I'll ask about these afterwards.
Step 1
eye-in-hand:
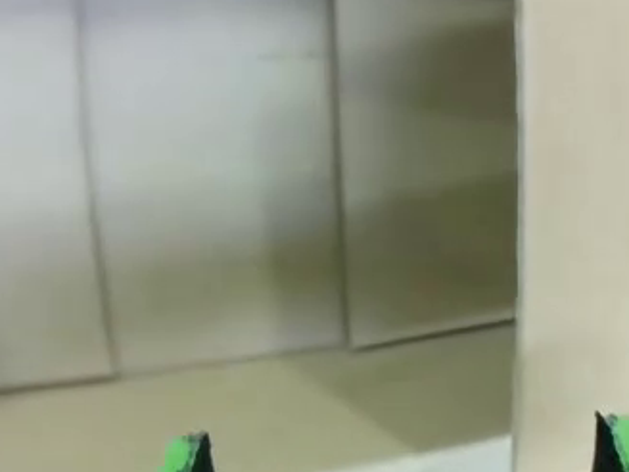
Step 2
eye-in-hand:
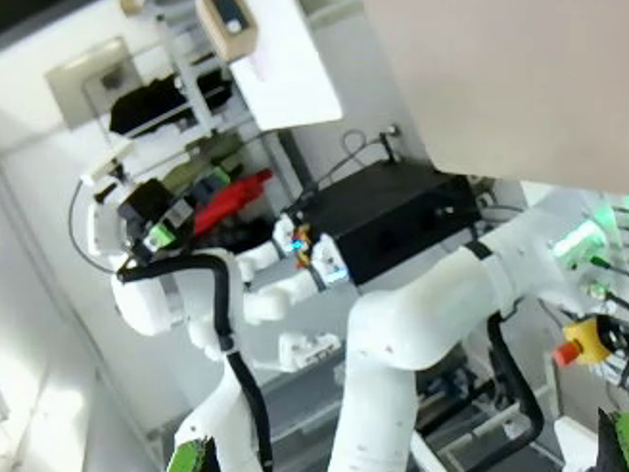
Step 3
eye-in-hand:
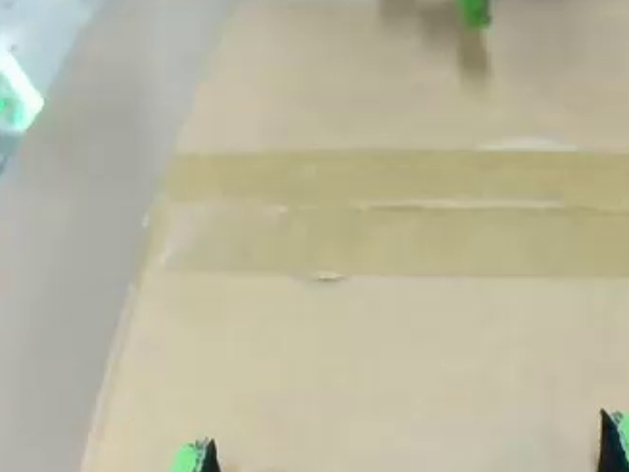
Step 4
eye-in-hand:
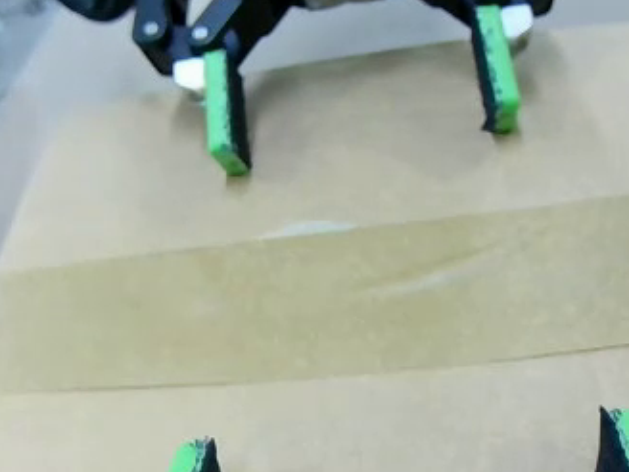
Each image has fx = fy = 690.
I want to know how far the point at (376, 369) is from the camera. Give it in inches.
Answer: 6.4 in.
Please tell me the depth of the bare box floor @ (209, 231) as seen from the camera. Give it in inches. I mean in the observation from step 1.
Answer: 10.5 in.
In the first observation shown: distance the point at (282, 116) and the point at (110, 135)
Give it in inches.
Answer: 2.6 in.
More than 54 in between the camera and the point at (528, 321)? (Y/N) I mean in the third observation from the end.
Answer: Y.
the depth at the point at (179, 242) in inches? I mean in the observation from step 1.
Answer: 10.5 in.
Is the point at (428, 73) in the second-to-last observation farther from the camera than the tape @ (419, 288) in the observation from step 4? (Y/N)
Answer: Y.
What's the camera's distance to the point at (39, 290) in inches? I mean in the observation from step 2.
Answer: 193.7 in.
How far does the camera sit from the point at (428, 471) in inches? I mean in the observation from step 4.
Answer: 5.6 in.
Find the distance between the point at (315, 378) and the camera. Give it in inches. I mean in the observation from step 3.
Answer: 6.6 in.
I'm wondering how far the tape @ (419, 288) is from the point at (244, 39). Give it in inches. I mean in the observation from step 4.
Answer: 4.7 in.
